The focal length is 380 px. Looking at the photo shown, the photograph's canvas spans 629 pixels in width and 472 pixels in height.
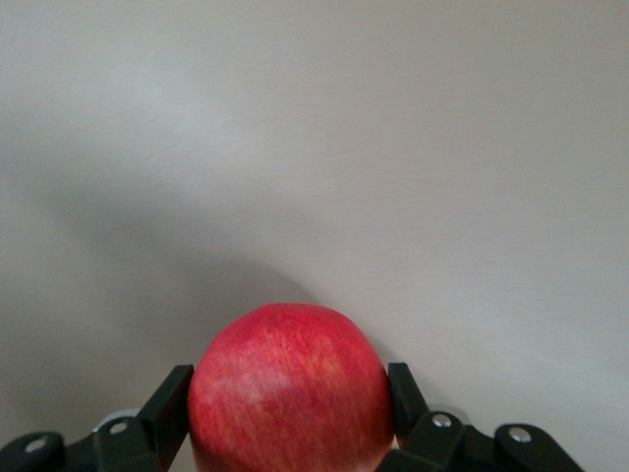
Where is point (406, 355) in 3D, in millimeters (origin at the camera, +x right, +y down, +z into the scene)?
(47, 62, 201)

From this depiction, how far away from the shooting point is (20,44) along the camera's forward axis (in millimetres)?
239

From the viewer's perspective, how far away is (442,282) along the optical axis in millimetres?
203

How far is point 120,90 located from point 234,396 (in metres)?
0.202

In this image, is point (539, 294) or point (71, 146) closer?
point (539, 294)

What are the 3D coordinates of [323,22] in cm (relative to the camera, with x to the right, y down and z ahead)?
(0.4, -12.7, 22.2)

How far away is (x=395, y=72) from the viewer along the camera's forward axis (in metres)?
0.216

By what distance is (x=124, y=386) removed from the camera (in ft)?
0.656

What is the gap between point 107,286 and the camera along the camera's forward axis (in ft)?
0.696

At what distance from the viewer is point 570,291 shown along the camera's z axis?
0.196 metres

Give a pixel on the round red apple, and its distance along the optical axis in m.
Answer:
[291, 344], 0.127 m

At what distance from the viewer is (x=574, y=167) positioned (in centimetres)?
20.2

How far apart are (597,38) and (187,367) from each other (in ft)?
0.874

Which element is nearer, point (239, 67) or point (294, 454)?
point (294, 454)

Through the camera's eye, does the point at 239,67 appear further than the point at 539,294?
Yes

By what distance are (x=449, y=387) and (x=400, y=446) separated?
85 mm

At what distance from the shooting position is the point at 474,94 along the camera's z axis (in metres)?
0.210

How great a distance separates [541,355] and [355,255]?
109 millimetres
